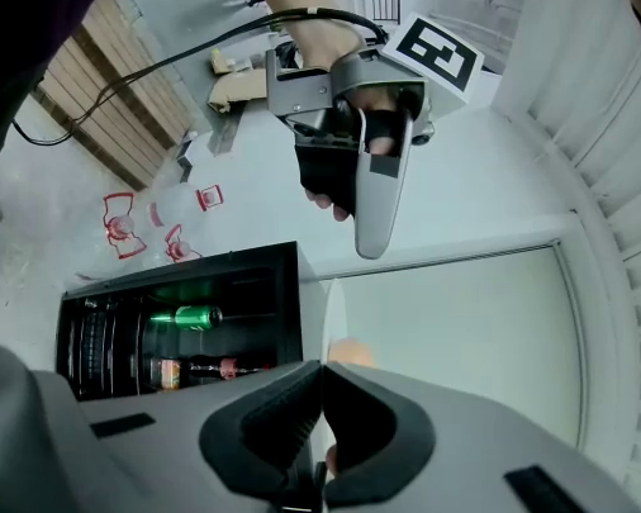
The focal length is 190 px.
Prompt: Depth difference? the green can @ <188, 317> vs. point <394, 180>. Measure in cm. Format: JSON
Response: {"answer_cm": 29.6}

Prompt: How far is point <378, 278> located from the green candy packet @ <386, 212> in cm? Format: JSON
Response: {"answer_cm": null}

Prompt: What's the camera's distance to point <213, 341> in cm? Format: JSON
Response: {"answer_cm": 51.9}

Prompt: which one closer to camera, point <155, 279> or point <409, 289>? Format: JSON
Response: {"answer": "point <155, 279>"}

